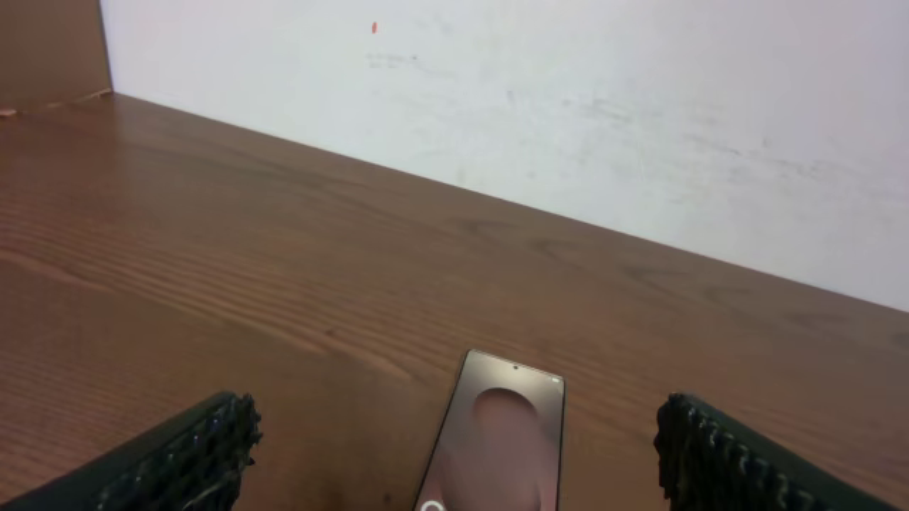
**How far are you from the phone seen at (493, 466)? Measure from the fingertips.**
approximately 201 mm

